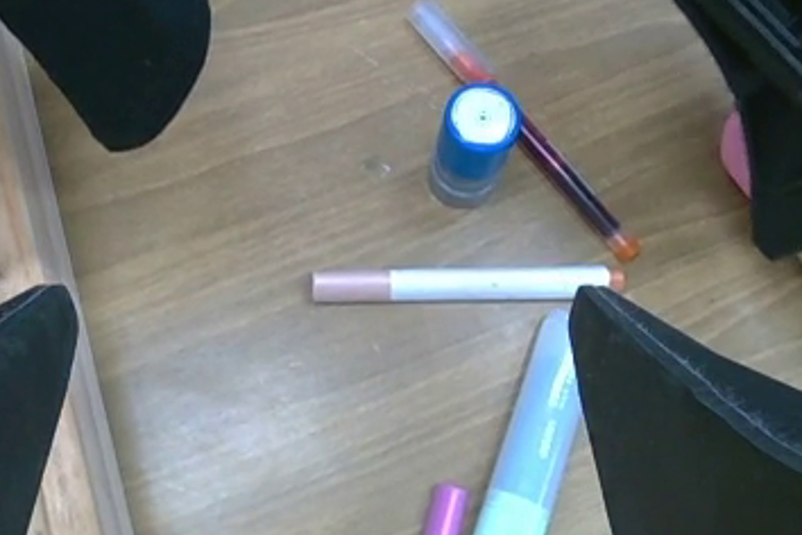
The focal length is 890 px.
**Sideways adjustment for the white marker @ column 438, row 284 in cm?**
3.8 cm to the right

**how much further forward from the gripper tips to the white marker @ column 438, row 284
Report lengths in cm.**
around 11.6 cm

